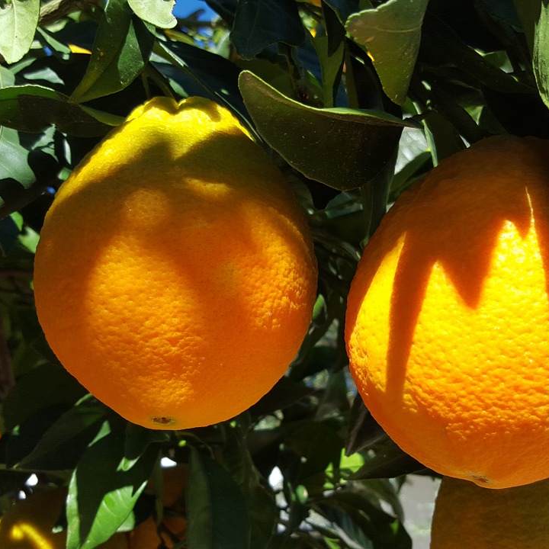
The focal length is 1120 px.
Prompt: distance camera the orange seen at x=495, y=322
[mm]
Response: 279

